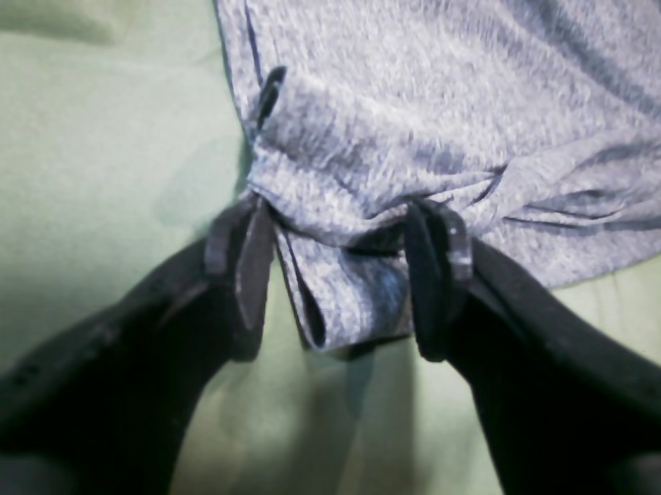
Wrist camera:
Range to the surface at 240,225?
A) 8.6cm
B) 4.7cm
A)
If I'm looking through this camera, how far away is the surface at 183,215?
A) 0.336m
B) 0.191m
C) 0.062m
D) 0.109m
D)
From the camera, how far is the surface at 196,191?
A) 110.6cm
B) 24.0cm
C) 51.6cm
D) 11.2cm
D)
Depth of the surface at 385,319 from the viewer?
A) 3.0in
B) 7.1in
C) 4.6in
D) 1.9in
C)
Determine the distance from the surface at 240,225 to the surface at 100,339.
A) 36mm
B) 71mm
A)
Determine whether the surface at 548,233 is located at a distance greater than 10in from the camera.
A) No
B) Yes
A)
